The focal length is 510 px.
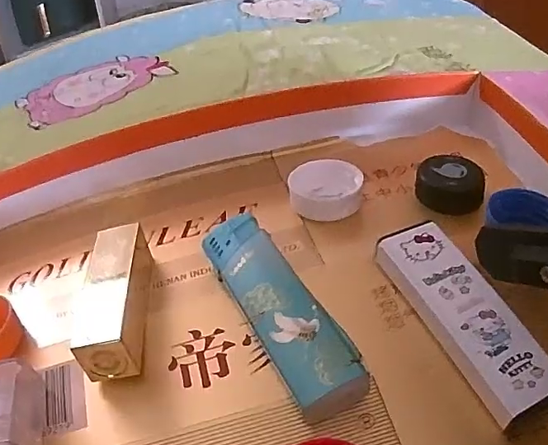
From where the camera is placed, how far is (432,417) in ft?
0.448

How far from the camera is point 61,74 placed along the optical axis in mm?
407

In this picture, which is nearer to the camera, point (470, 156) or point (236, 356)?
point (236, 356)

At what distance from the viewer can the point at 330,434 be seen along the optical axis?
13.6 centimetres

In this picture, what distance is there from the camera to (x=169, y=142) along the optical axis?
0.763ft

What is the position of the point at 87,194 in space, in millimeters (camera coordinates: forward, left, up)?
(235, 90, 17)

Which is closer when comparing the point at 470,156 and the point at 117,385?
the point at 117,385

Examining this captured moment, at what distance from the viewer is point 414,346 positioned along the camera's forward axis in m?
0.155

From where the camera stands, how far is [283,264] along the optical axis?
0.169 meters

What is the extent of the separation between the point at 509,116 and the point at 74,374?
21.9 centimetres

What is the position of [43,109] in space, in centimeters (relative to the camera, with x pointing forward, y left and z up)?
(35.3, 17.3, 9.5)

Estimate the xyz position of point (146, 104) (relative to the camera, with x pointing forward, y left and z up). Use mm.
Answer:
(322, 83, 81)

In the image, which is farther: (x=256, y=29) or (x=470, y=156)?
(x=256, y=29)

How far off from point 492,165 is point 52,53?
434 millimetres

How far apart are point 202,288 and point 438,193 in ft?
0.330

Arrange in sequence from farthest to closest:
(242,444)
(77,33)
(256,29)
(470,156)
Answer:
(77,33), (256,29), (470,156), (242,444)

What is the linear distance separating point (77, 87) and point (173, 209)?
0.211 metres

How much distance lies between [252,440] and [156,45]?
368mm

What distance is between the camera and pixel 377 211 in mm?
207

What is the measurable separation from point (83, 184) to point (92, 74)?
7.77 inches

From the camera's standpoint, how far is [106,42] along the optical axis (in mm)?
453

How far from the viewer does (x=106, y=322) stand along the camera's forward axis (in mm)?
150

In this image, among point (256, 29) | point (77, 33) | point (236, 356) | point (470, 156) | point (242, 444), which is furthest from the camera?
point (77, 33)
